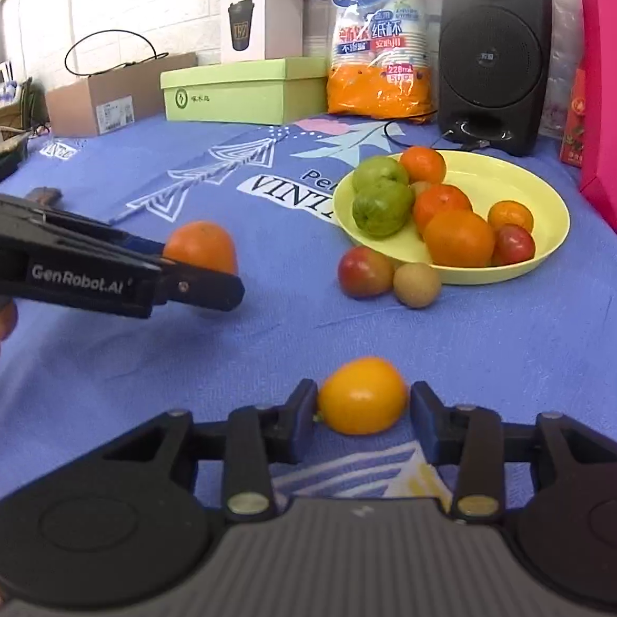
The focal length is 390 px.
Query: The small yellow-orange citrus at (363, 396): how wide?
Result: 3.1 centimeters
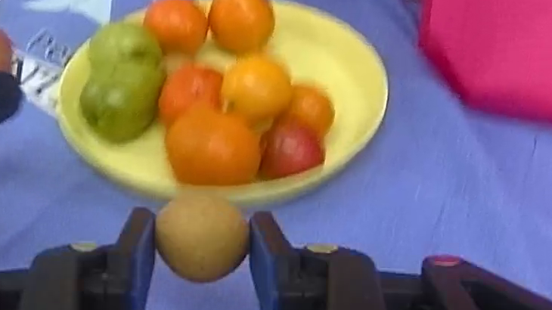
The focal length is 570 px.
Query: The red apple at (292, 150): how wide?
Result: 2.8 centimeters
